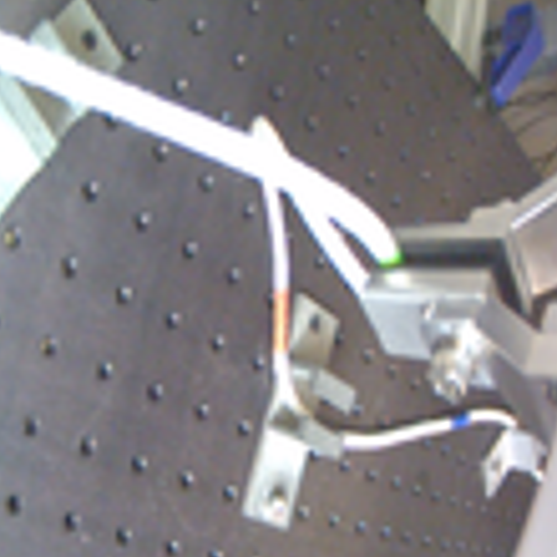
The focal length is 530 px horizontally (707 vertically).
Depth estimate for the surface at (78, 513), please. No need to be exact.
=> About 20 cm from the camera.
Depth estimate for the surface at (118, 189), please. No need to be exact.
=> About 21 cm from the camera.
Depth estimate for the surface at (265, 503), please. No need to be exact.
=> About 25 cm from the camera.
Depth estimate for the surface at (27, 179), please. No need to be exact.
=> About 19 cm from the camera.
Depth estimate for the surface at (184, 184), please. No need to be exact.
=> About 23 cm from the camera.
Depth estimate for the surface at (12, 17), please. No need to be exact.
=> About 18 cm from the camera.
